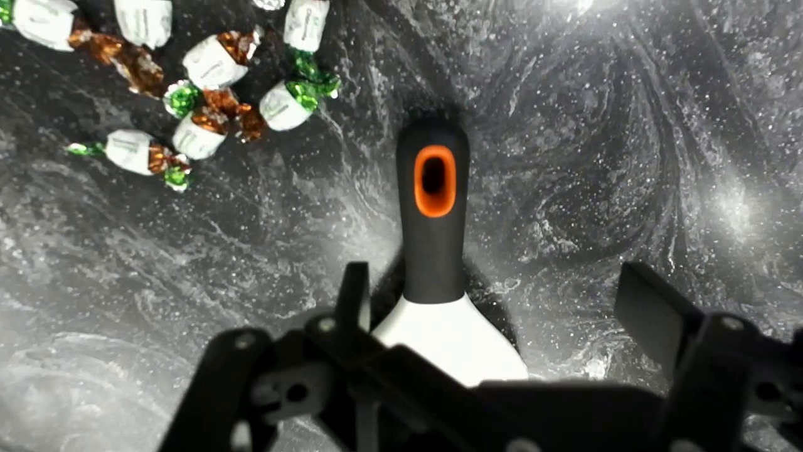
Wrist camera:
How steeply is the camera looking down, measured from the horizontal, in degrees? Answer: 57
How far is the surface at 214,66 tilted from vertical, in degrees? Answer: 87
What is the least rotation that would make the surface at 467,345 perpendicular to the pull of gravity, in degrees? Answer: 14
